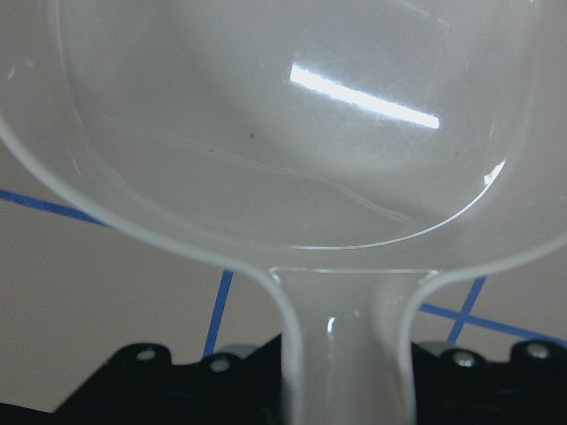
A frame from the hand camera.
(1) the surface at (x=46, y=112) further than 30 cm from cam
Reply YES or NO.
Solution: NO
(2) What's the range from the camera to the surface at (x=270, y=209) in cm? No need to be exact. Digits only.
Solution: 21
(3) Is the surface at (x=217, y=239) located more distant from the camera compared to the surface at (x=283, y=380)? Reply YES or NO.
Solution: YES
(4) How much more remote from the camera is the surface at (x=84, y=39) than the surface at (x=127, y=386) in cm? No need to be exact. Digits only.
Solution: 10
